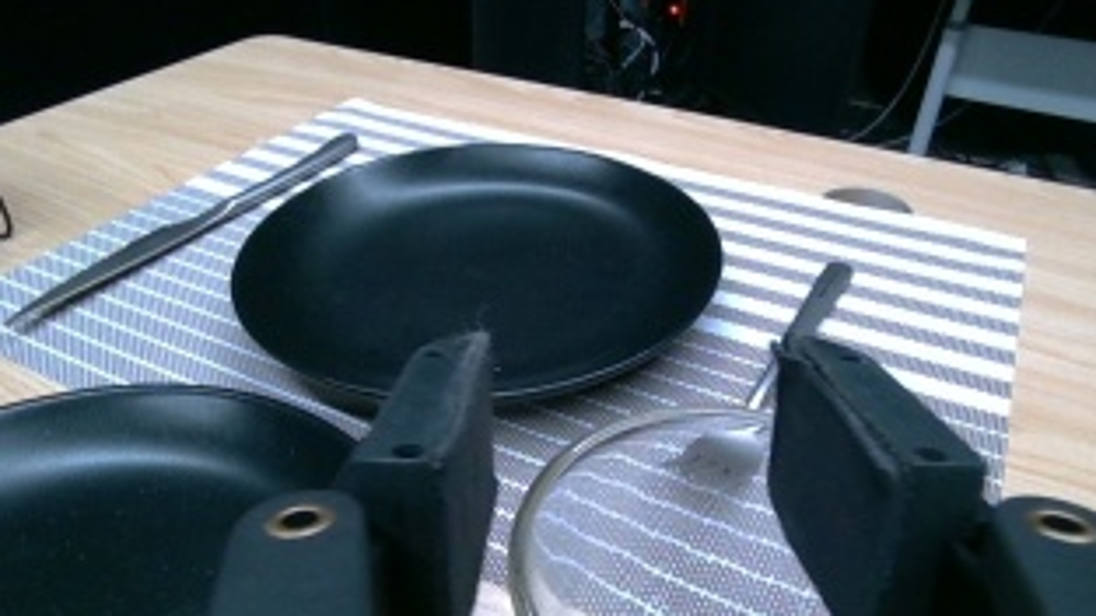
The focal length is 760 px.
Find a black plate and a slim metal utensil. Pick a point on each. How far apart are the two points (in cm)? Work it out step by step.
Black plate: at (533, 243), depth ≈ 37.1 cm
Slim metal utensil: at (719, 456), depth ≈ 13.5 cm
Gap in the image plane ≈ 8.9 cm
Depth gap = 37.1 − 13.5 = 23.6 cm
Total distance = √(gap in the image plane² + depth gap²) = √(8.9² + 23.6²) = 25.2 cm
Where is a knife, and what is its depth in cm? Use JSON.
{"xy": [148, 246], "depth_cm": 38.0}
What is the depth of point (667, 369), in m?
0.31
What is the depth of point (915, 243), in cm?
38.9
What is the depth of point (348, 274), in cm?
35.3
